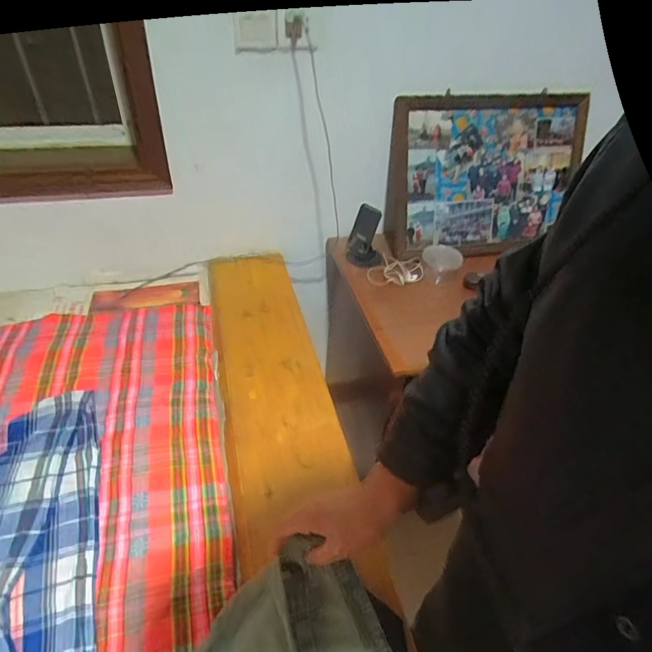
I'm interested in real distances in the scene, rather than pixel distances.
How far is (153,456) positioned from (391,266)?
699 millimetres

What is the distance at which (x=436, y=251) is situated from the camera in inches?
43.45

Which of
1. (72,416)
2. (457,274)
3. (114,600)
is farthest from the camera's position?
(457,274)

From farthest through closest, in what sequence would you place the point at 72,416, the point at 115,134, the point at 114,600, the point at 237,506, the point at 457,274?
the point at 457,274 > the point at 115,134 > the point at 72,416 > the point at 237,506 > the point at 114,600

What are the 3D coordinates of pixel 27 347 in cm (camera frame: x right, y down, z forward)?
(-64.1, 4.7, 96.9)

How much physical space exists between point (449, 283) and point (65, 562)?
96.2 cm

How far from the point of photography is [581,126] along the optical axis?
4.064 feet

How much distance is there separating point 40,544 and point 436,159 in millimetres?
1114

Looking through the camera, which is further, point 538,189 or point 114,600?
point 538,189

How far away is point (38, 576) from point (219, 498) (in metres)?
0.27

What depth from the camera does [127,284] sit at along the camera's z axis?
124.2cm

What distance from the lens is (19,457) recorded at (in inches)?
30.84

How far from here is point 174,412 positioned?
2.802 feet

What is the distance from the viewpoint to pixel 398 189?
1.14 metres

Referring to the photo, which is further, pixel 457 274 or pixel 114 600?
pixel 457 274

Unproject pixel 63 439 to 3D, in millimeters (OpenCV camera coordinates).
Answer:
(-473, 205, 814)

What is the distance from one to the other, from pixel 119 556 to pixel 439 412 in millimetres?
546

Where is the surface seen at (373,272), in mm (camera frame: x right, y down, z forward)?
(118, -136, 1134)

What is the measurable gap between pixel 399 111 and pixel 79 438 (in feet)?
3.14

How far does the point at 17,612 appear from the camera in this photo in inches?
24.52

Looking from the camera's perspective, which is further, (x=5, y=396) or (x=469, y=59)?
(x=469, y=59)

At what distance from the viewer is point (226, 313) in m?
1.09

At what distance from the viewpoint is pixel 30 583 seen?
2.138 ft
